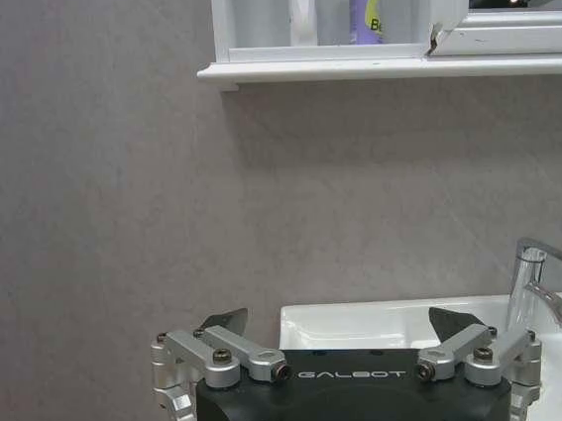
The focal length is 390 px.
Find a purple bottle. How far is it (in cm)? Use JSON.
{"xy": [367, 27], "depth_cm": 52.4}
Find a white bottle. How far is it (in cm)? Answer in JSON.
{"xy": [302, 12], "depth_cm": 51.1}
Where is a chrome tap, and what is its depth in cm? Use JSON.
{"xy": [531, 253], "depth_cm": 58.8}
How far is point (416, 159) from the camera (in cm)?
64.4
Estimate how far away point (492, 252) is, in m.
0.69
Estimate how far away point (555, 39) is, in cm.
49.9
